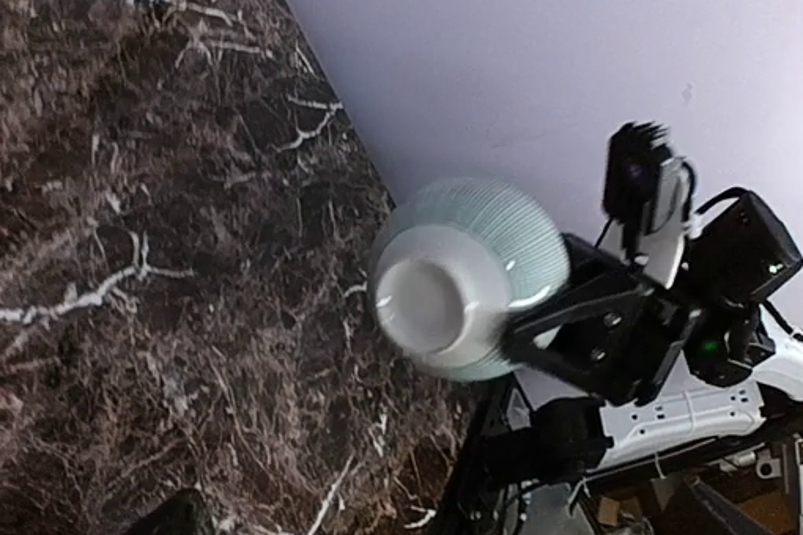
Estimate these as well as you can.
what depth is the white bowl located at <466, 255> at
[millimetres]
236 mm.
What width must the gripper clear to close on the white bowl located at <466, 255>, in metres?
0.075 m.
